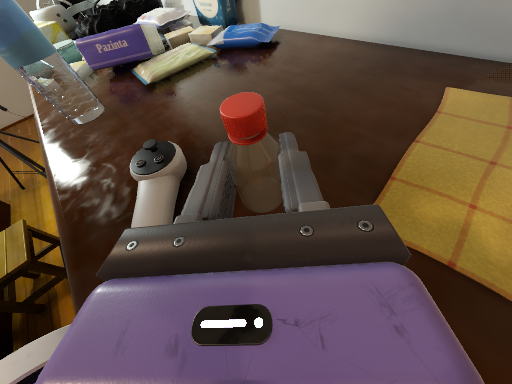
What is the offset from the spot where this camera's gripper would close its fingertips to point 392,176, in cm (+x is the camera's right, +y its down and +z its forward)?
(13.0, 1.5, 3.4)

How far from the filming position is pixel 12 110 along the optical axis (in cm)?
195.2

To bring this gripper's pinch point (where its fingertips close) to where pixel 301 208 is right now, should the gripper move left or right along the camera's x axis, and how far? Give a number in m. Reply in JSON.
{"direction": "right", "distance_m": 0.019}

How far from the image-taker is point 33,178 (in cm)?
142.1

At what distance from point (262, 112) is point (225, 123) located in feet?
0.07

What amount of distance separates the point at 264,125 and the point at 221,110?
24mm

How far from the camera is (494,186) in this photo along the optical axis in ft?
0.54

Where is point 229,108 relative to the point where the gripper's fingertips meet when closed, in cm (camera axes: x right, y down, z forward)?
(-1.4, -1.3, -5.1)

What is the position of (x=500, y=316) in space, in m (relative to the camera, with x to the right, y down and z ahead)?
(0.150, 0.076, 0.118)

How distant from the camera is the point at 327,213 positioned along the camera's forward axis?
0.07 metres

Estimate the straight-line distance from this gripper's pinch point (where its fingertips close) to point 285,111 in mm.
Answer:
155

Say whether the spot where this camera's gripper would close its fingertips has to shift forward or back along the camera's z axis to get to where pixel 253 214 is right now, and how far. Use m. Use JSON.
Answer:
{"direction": "forward", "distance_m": 0.036}

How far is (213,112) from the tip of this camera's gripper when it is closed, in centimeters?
19.1

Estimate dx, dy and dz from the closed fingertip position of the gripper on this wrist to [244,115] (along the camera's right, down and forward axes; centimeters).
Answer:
(-0.6, -0.7, -5.6)

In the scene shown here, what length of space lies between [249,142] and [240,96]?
0.082 ft

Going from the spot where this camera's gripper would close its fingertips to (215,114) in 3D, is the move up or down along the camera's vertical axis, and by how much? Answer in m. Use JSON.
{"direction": "up", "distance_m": 0.090}

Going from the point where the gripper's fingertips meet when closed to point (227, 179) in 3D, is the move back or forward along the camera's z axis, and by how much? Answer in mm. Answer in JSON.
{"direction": "back", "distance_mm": 21}

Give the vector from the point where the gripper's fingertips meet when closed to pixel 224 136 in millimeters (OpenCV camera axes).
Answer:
(-43, -46, 113)

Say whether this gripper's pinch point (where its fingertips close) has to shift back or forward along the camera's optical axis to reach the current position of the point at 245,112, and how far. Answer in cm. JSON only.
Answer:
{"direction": "back", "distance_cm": 5.5}

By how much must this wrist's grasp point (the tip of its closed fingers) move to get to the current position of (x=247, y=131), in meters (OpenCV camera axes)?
(-0.005, -0.002, -0.050)
